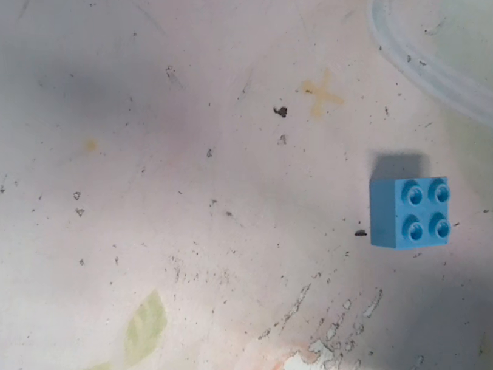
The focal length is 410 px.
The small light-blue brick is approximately 3.7 cm in width.
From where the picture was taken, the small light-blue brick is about 19.8 cm away.
